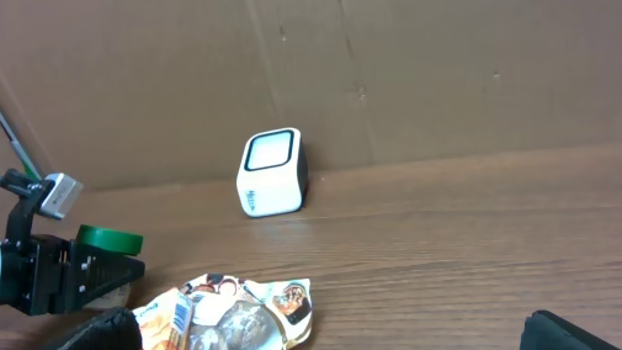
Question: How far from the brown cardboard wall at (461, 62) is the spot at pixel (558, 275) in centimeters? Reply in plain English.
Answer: Somewhere around 31 cm.

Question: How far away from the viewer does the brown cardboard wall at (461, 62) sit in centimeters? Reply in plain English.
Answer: It's roughly 53 cm from the lens.

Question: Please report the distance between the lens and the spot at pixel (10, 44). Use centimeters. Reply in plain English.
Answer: It's about 82 cm away.

